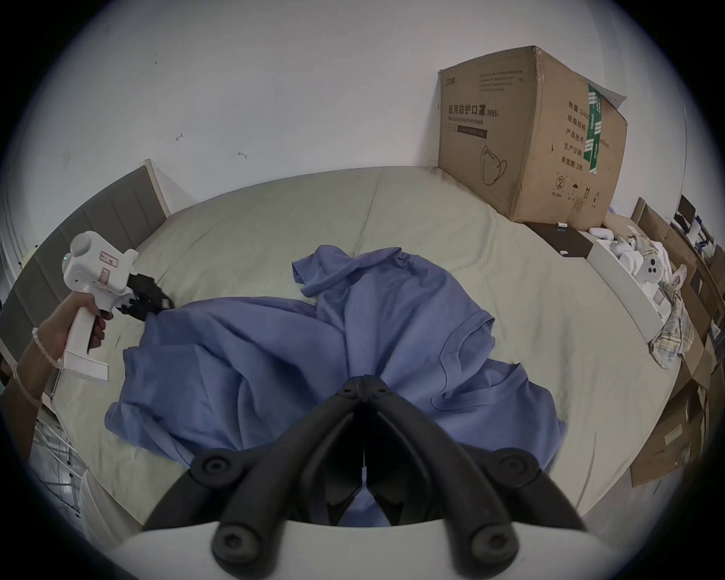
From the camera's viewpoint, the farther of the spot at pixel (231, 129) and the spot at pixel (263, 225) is the spot at pixel (231, 129).
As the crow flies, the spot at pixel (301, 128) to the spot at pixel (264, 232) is 629 millimetres.
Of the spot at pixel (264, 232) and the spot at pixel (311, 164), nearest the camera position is the spot at pixel (264, 232).
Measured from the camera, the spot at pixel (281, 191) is 699 millimetres away.
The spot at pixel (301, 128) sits 740 millimetres from the camera.
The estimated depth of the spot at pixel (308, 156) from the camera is 835 millimetres.
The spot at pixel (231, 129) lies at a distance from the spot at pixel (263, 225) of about 694 millimetres.
